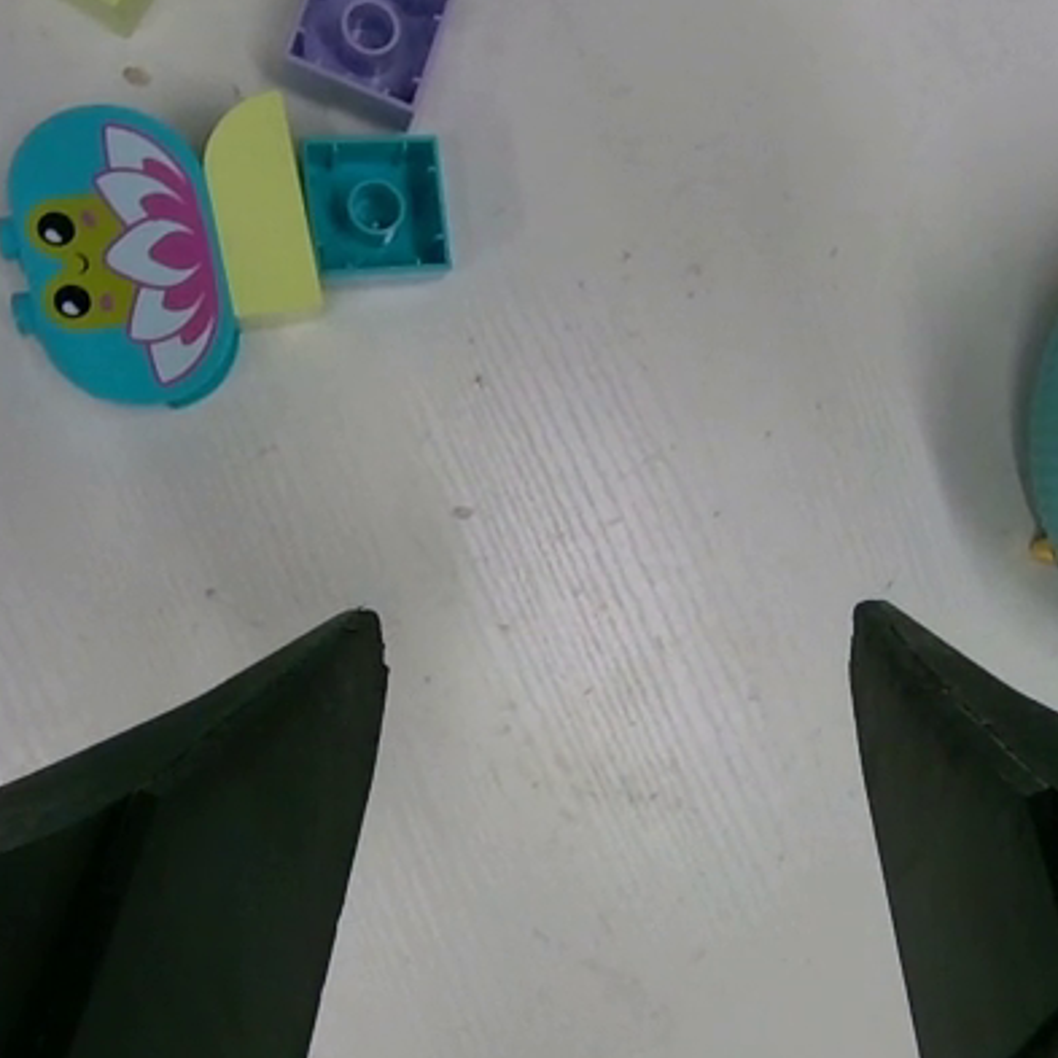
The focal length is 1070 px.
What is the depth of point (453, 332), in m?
0.277
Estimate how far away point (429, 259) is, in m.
0.259
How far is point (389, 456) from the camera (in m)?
0.273
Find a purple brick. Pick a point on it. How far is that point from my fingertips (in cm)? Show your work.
Where the fingertips would meet: pixel (617, 630), depth ≈ 14.9 cm
Purple brick: pixel (370, 20), depth ≈ 25.1 cm
Ahead = object depth - fingertip depth = 25.1 - 14.9 = 10.2 cm
Right of the fingertips ≈ -6.2 cm
Down from the fingertips ≈ -13.1 cm
Total distance = √(ahead² + right² + down²) = √(10.2² + (-6.2)² + (-13.1)²) = 17.7 cm
